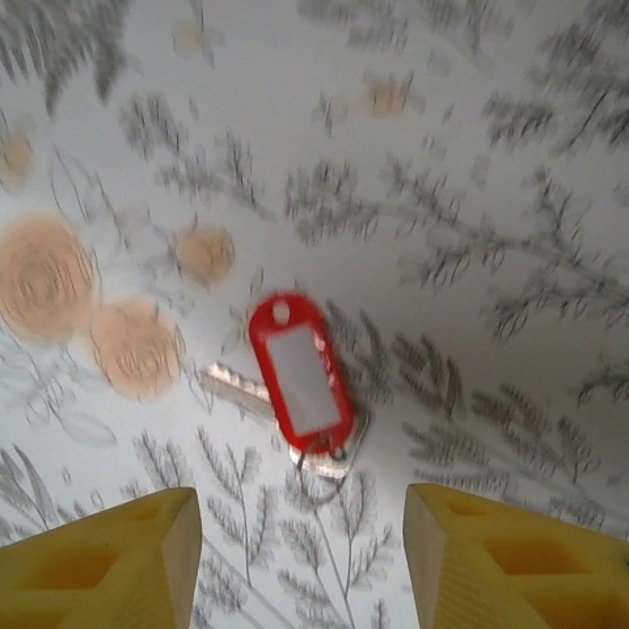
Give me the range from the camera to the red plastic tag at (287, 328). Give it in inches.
6.0 in.

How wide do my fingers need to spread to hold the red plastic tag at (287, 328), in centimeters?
2.2 cm.

